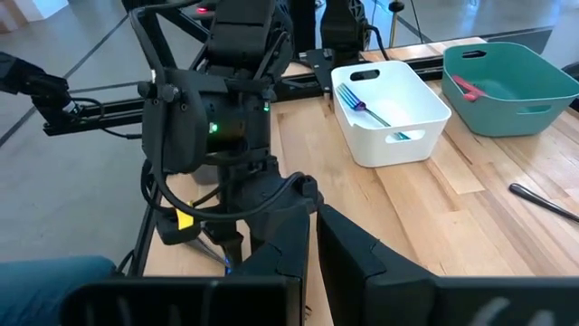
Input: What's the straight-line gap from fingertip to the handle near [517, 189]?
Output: about 422 millimetres
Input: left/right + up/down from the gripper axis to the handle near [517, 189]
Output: 306 millimetres right and 116 millimetres down
